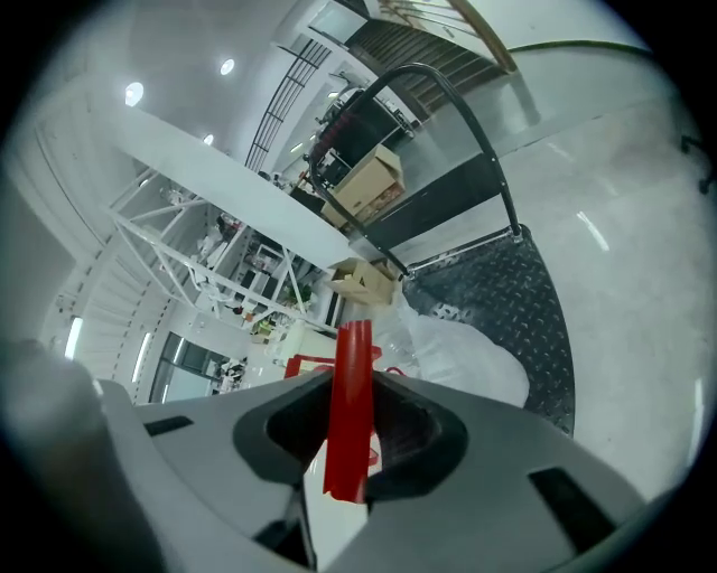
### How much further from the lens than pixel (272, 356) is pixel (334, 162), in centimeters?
It's 102.6cm deeper.

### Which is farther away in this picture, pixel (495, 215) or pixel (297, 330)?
pixel (297, 330)

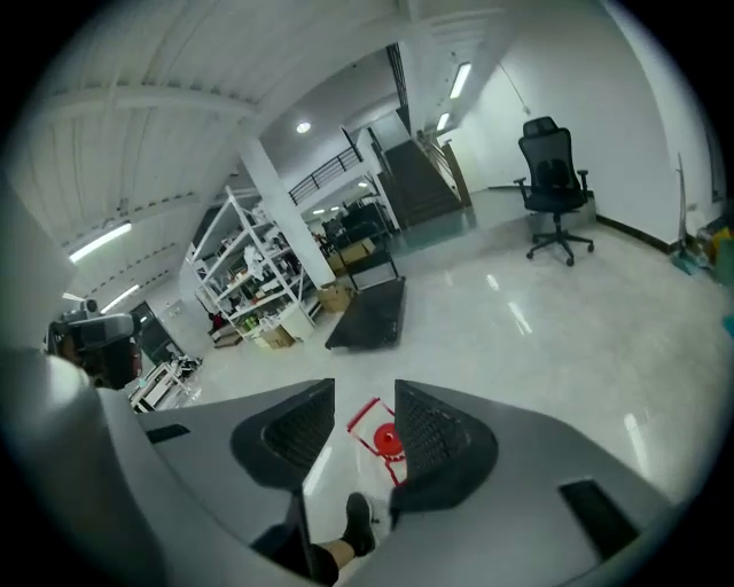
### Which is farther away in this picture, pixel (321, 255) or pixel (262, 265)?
pixel (321, 255)

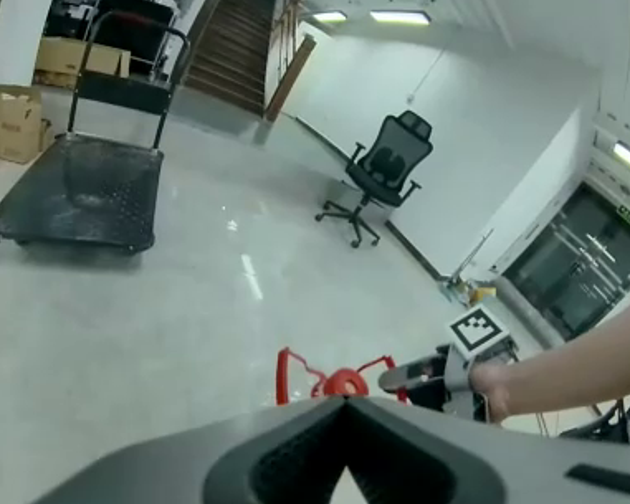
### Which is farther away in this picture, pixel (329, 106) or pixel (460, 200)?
pixel (329, 106)

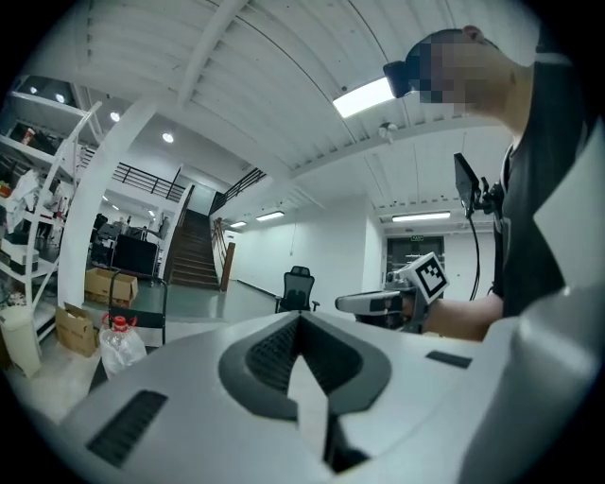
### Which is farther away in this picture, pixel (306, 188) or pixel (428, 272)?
pixel (306, 188)

